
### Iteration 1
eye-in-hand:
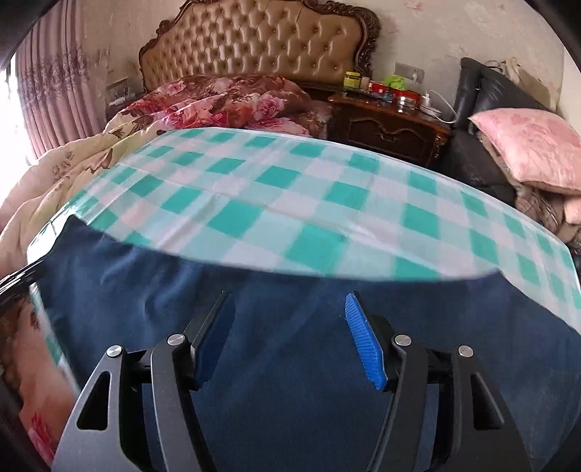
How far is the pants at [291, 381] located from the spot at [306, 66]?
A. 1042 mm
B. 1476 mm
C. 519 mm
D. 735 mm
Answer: B

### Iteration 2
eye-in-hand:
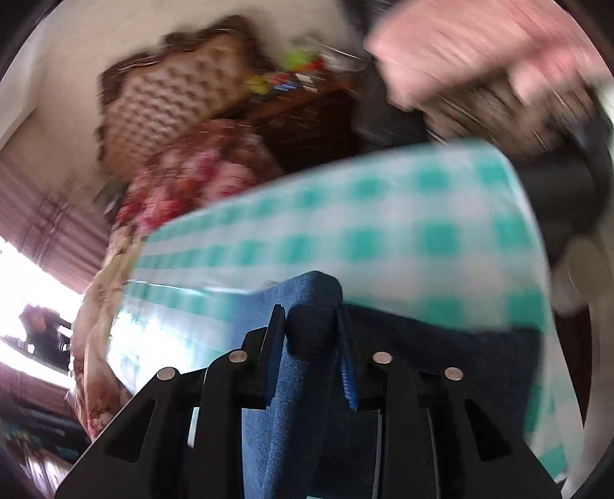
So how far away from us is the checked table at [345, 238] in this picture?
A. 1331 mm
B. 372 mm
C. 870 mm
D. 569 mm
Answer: B
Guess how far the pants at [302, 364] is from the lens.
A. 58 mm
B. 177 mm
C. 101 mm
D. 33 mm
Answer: C
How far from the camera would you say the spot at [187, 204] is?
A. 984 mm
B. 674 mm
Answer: A
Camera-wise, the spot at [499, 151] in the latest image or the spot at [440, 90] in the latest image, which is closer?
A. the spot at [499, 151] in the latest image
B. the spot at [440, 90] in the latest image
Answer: A
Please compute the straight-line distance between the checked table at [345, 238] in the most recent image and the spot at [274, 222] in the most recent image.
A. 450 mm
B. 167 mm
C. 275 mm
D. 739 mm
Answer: B
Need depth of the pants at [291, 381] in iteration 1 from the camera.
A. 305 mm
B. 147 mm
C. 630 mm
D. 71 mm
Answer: B
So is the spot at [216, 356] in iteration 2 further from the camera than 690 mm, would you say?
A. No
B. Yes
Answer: A
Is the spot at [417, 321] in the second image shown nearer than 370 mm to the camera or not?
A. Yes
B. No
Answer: A
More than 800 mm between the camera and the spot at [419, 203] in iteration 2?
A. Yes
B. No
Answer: B
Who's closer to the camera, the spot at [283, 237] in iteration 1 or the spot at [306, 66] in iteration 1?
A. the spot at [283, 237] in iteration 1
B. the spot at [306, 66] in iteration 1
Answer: A
